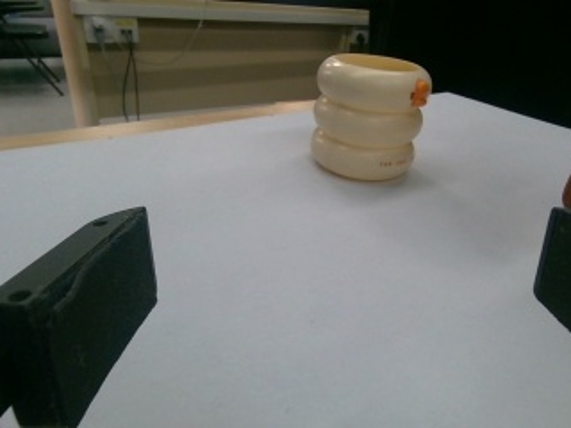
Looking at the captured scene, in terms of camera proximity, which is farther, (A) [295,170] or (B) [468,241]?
(A) [295,170]

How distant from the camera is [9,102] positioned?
267.8cm

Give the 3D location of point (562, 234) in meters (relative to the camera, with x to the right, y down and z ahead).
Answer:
(0.062, 0.005, 0.083)

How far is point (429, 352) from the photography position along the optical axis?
19.5 cm

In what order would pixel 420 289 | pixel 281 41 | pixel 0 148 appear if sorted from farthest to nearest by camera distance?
pixel 281 41 → pixel 0 148 → pixel 420 289

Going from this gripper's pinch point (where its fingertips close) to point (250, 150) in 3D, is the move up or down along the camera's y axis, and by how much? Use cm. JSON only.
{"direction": "up", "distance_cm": 6.8}

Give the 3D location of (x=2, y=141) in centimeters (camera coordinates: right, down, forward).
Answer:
(-30.6, -7.8, 43.1)

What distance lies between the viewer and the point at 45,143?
17.16 inches

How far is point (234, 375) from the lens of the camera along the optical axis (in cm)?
18.0

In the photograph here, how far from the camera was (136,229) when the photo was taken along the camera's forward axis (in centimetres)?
8.5

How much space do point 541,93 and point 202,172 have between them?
2.996 ft

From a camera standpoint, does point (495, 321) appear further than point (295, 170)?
No

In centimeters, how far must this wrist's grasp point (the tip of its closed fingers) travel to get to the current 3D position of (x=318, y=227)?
18.0

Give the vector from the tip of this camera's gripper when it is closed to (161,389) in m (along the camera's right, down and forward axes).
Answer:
(-0.070, 0.076, 0.062)

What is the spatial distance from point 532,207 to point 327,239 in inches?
8.05

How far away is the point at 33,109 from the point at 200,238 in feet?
9.37

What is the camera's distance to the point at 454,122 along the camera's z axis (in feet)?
1.80

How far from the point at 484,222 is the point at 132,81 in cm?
148.7

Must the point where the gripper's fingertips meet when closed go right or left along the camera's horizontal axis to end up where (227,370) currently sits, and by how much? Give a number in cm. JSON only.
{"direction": "left", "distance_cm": 4.2}

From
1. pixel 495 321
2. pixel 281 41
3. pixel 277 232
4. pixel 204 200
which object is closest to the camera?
pixel 495 321

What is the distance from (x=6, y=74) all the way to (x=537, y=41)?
385.2 cm

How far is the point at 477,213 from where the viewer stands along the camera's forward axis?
12.75 inches

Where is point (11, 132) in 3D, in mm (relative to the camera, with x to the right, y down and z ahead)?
(-1528, -454, 2222)

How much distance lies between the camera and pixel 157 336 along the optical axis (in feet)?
0.65

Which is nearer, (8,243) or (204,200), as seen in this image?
(8,243)

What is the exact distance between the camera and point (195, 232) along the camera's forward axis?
0.28 m

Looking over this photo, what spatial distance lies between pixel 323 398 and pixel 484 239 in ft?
0.62
